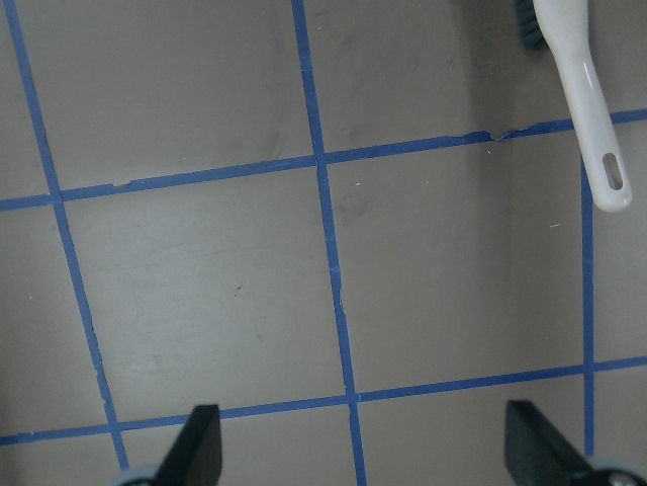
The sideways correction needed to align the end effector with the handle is 18.2 cm right.
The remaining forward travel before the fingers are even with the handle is 19.3 cm.
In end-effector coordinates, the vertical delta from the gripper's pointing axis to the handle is 13.0 cm up.
